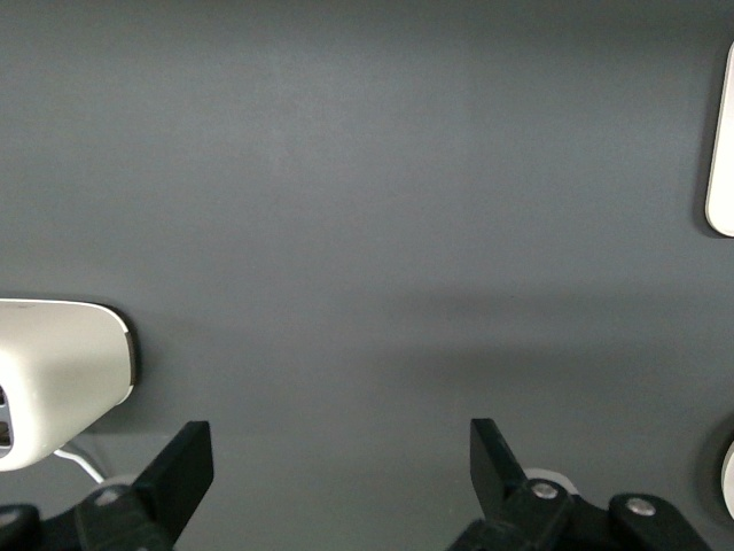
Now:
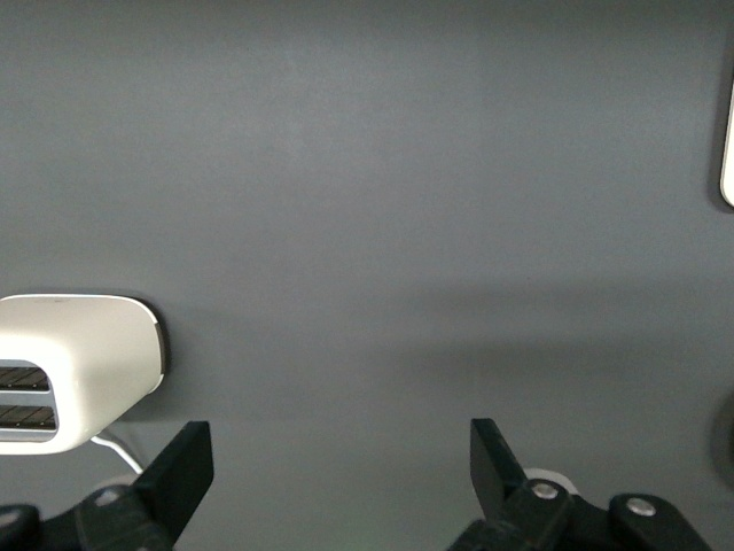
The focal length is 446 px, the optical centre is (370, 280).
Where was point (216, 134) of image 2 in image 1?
[195, 139]
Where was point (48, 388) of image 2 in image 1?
[4, 401]
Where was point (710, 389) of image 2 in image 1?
[690, 414]
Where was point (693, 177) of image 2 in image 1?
[678, 200]
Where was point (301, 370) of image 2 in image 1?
[277, 384]
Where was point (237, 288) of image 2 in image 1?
[213, 298]
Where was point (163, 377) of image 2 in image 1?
[132, 388]
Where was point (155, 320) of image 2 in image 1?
[125, 329]
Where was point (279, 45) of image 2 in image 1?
[263, 50]
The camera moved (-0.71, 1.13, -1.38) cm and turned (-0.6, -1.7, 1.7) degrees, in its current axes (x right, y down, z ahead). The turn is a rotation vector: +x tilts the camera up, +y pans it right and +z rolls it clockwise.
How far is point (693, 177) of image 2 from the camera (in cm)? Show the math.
Match in image 1: (678, 200)
Lens distortion: small
Without the rotation = (678, 200) rotated by (0.6, 1.7, -1.7) degrees = (696, 184)
Disparity in y = 184 − 177 = 7 px, too small to triangulate
Estimated depth ≈ 49.3 cm
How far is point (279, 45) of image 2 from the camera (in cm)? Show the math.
Match in image 1: (263, 50)
Lens distortion: small
Without the rotation = (263, 50) rotated by (0.6, 1.7, -1.7) degrees = (270, 49)
Disparity in x = 270 − 279 = -9 px, too small to triangulate
Estimated depth ≈ 49.2 cm
